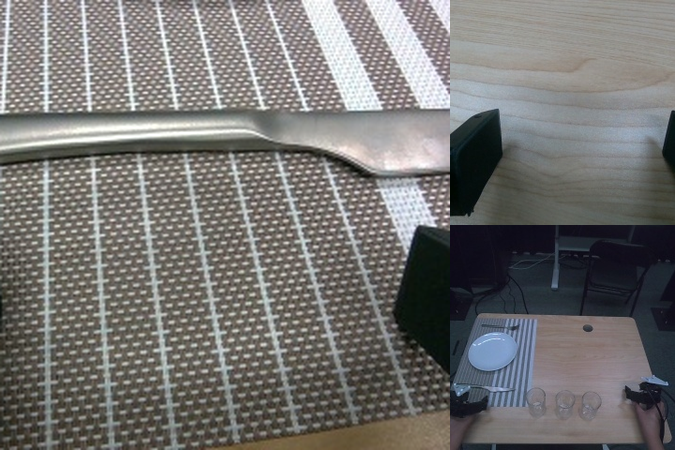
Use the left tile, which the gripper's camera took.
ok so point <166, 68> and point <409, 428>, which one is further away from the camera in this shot Point <166, 68> is more distant.
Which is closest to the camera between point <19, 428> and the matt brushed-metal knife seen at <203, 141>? Point <19, 428> is in front.
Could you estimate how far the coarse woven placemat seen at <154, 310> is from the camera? I'd say 9.3 cm.
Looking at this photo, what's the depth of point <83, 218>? It's about 10.0 cm away.
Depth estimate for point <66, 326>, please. Point <66, 326> sits about 8.8 cm away.
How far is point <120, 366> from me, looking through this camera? 8.7 cm, roughly.
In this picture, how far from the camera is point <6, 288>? Roughly 9.0 cm from the viewpoint.
